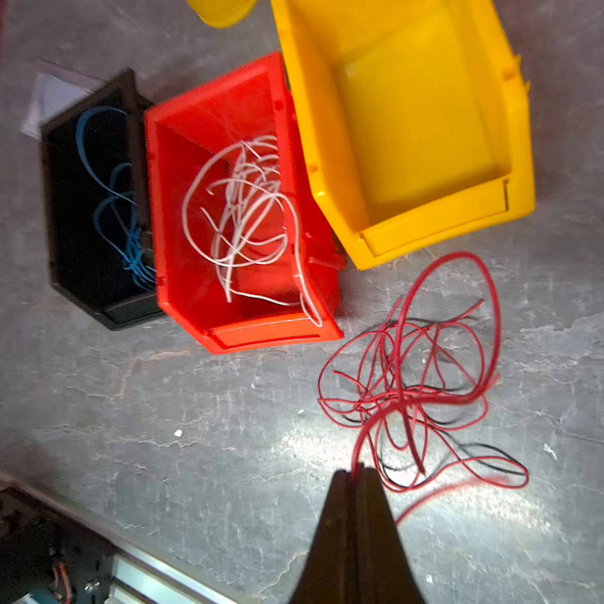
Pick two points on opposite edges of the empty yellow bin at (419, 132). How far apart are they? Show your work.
Physical span ≈ 12.6 cm
Edge pixels: (300, 138), (528, 91)
Span in pixels = √((528 - 300)² + (138 - 91)²) = 233 px
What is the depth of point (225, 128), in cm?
27.7
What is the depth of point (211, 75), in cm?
34.1
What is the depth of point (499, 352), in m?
0.239
